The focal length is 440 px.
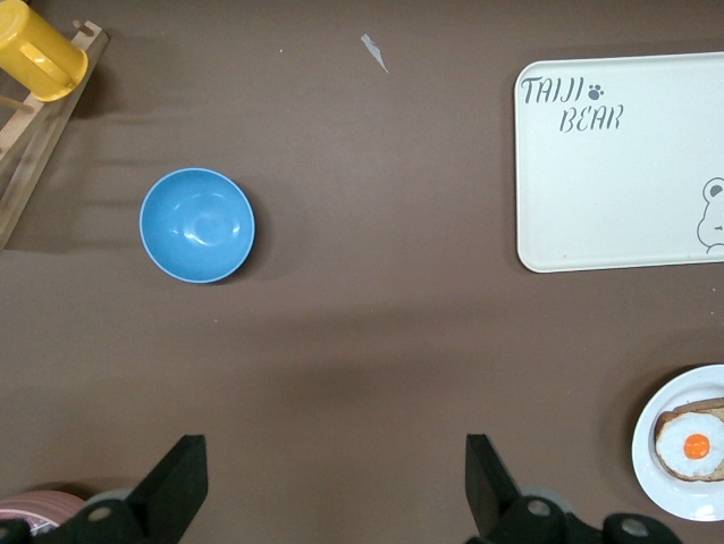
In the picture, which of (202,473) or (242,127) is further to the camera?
(242,127)

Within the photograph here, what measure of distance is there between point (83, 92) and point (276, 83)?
0.783 ft

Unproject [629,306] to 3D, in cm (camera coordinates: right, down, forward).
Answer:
(36.0, 4.6, 58.4)

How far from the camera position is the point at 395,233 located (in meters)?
0.57

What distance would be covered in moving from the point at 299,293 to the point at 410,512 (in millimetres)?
347

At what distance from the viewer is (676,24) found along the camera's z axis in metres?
0.55

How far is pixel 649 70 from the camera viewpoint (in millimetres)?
551

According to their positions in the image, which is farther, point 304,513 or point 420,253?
point 304,513

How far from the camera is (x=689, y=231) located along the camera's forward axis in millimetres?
573

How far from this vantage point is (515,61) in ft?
1.80

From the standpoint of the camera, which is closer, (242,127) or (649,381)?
(242,127)

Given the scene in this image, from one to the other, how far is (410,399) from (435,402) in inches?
1.36

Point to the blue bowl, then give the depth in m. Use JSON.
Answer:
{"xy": [196, 225], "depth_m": 0.554}

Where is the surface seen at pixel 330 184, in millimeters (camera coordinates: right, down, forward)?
(-39, -111, 562)

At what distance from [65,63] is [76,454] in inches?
19.43

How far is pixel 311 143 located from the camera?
556mm

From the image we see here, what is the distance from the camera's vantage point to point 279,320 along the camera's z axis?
22.81 inches

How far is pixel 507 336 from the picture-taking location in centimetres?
58.6
